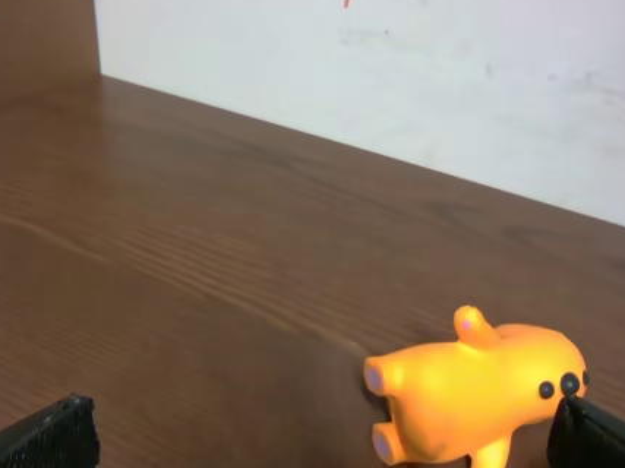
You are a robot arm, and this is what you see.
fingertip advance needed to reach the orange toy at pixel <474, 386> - 12.0 centimetres
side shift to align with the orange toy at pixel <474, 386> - right: 8.2 centimetres
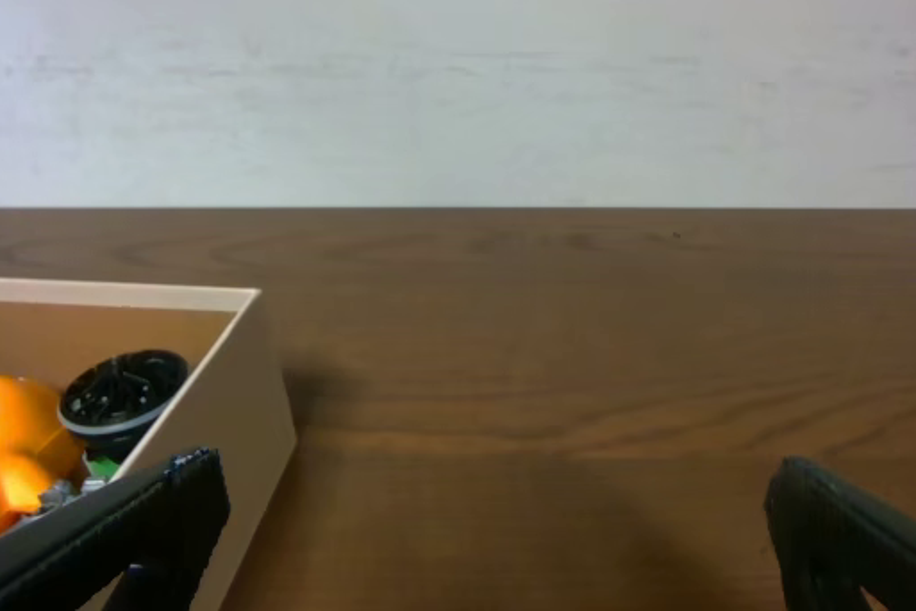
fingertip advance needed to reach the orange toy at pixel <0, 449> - 12.0 centimetres
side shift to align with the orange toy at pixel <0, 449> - left: 20.9 centimetres
